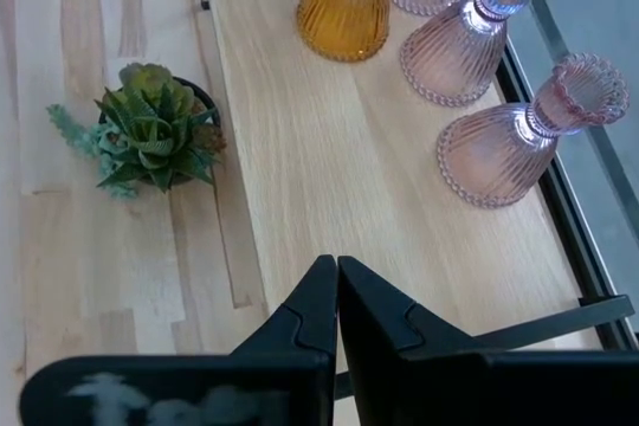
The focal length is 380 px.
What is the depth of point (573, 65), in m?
0.182
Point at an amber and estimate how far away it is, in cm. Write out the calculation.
Location: (341, 24)
Endpoints: (298, 30), (387, 30)
Span in pixels = 387 - 298 = 89 px
Real span ~ 6.2 cm
Depth = focal length * real span / span in pixels = 380 * 6.2 / 89 = 26.5 cm
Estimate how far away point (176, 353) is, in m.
0.338
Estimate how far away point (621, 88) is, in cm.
18.2
